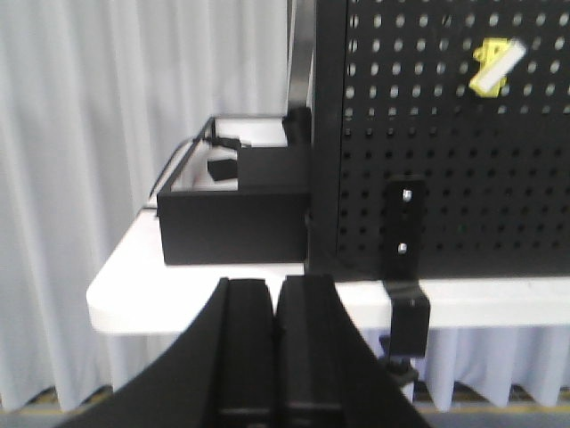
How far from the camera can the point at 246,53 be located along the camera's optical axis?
1.018m

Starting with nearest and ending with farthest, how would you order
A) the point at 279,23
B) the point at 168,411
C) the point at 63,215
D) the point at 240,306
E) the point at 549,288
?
the point at 168,411 < the point at 240,306 < the point at 549,288 < the point at 279,23 < the point at 63,215

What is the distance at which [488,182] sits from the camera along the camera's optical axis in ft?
1.120

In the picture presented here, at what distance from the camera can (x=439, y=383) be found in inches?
50.17

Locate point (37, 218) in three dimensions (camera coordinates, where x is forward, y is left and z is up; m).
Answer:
(1.111, 0.597, -0.061)

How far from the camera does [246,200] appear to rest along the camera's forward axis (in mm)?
377

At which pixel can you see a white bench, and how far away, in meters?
(196,290), 0.367 meters

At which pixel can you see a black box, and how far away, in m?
(237, 215), 0.381 m

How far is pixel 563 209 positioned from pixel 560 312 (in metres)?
0.083

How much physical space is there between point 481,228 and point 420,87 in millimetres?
129

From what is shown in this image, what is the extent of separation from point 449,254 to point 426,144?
0.319ft

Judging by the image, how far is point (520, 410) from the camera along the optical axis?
130.4cm

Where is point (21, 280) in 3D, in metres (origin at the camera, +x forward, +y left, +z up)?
(1.193, 0.684, -0.232)

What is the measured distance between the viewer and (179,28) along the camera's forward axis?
1015 millimetres

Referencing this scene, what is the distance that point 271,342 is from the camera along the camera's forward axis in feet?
0.287

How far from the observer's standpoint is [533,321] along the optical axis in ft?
1.166

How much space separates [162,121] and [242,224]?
754 mm

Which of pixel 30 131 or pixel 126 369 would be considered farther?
pixel 126 369

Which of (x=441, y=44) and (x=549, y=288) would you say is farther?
(x=549, y=288)
